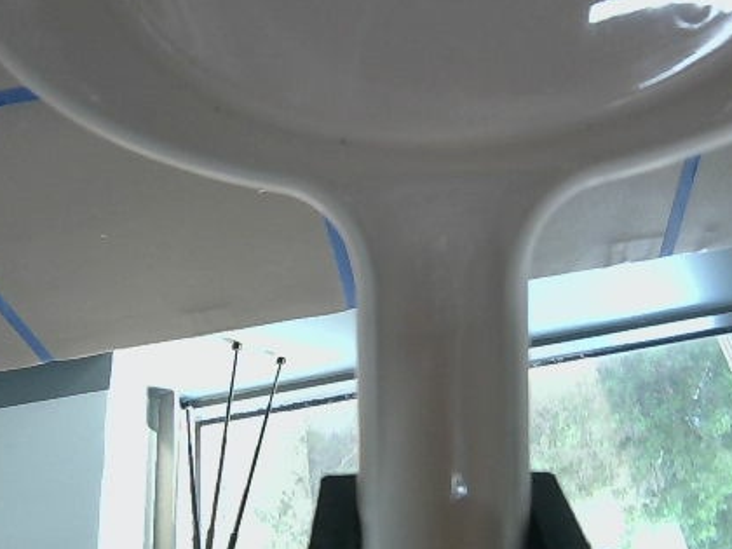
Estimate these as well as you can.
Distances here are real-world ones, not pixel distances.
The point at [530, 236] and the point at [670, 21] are 6.6 centimeters apart.
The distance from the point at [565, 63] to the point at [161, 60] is 8.6 centimeters.
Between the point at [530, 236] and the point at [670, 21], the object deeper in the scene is the point at [670, 21].
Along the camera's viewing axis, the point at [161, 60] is 17.8 centimeters out.
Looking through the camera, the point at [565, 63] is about 17.6 centimeters away.
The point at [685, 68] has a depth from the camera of 17.1 centimeters.
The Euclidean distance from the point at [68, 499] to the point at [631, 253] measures 105.2 centimeters.
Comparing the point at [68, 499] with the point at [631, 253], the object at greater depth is the point at [68, 499].
